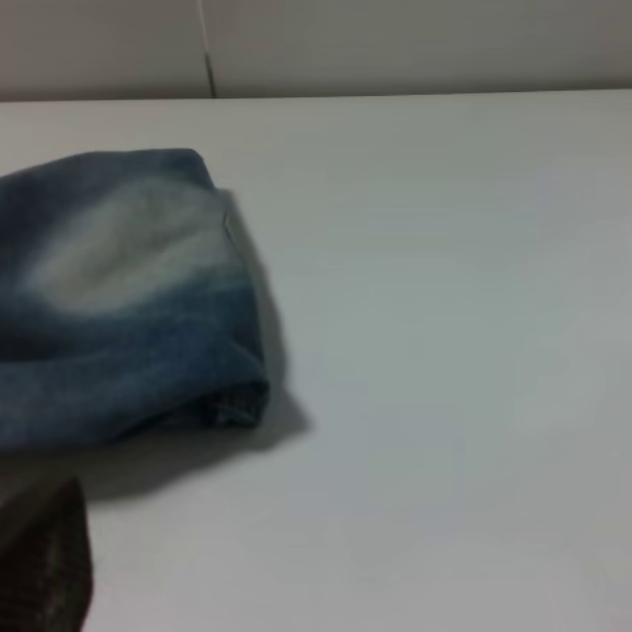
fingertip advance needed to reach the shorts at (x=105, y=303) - 0.34 metres
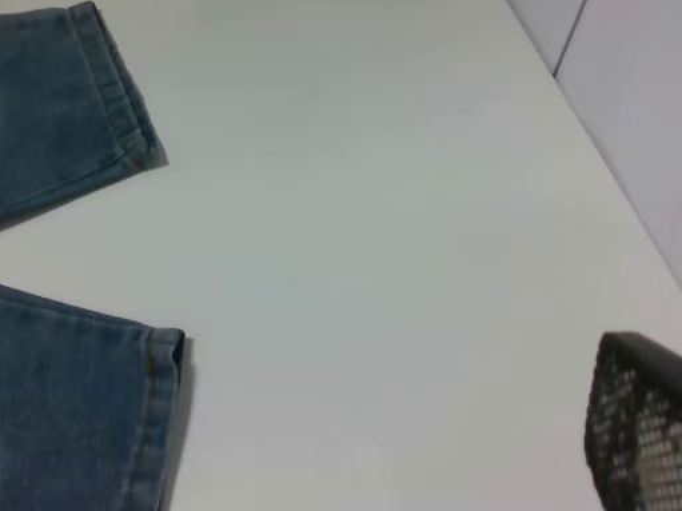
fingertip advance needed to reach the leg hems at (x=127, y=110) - 0.42 metres
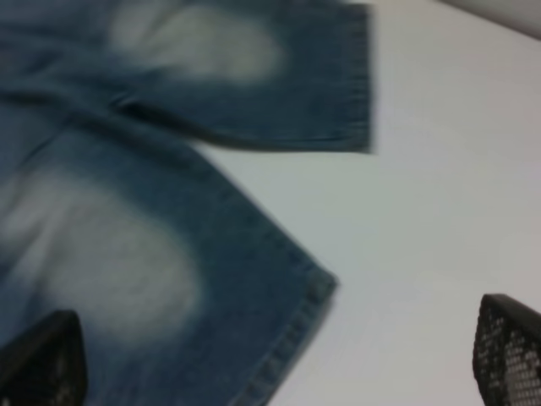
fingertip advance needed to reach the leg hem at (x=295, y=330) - 0.22 metres
